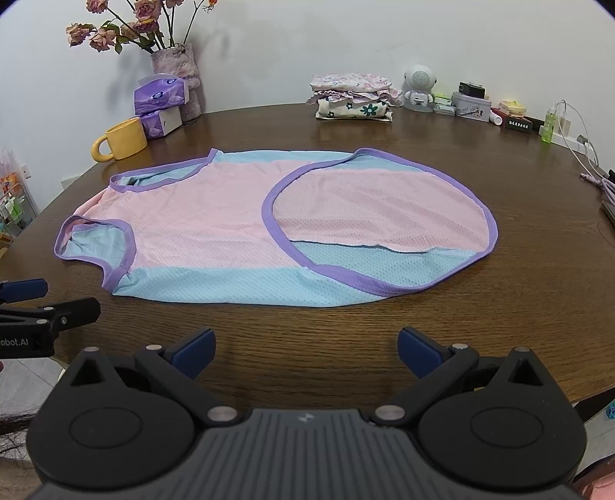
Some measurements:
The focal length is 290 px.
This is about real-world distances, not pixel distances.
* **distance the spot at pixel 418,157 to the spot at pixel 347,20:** 523 mm.
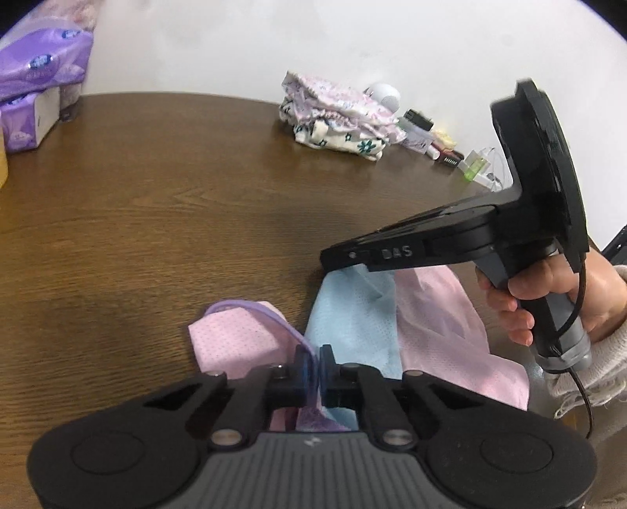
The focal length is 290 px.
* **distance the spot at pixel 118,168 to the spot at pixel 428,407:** 328 mm.
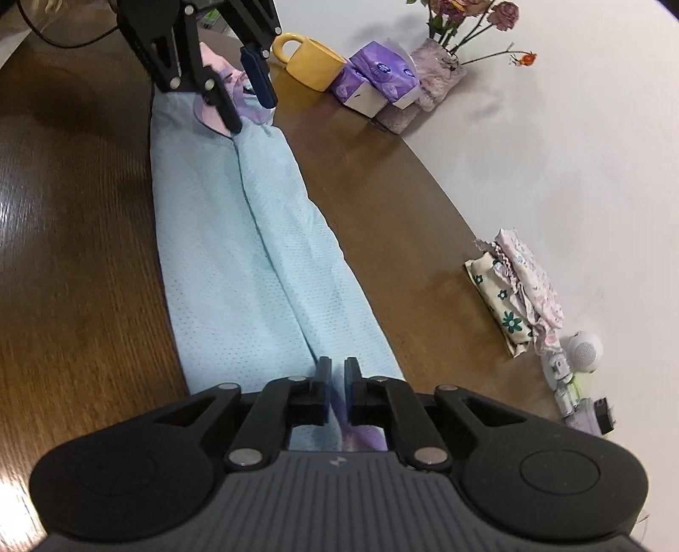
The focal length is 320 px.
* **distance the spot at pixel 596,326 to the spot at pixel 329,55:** 747 mm.
